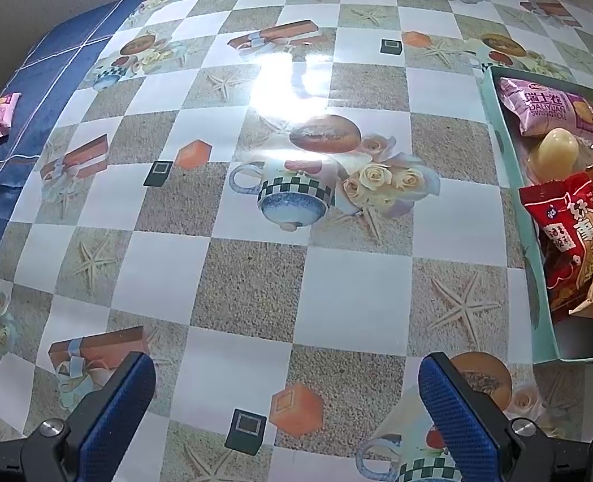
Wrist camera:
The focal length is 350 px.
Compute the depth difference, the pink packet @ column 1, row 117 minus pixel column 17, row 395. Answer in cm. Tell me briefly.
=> Looks like 13.3 cm.
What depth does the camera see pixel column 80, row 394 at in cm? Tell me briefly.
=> Looks like 19.6 cm.
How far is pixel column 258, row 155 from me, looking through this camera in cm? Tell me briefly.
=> It's roughly 25.6 cm from the lens.
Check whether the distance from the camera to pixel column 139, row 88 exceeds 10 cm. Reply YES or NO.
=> YES
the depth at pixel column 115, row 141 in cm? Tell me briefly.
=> It's roughly 29.1 cm from the lens.
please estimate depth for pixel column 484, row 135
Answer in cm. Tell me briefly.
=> It's roughly 24.0 cm from the lens.
